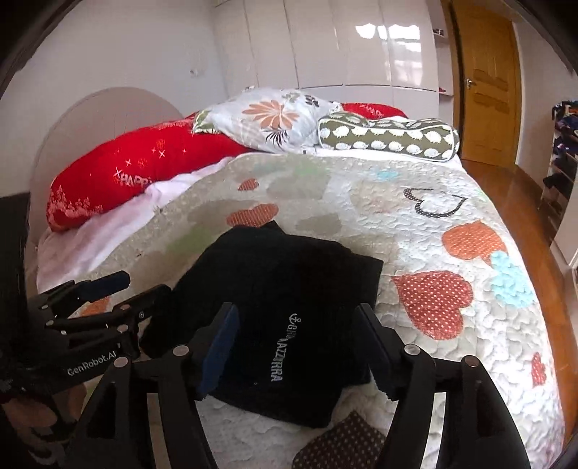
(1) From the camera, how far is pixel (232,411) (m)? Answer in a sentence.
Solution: The z-distance from the camera to pixel (232,411) is 0.143 m.
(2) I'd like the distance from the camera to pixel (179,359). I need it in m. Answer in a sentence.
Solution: Pixel (179,359) lies at roughly 0.065 m from the camera.
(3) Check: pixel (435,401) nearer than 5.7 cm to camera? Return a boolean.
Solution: False
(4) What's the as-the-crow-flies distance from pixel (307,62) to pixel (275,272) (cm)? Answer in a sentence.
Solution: Pixel (307,62) and pixel (275,272) sit about 216.2 cm from each other.
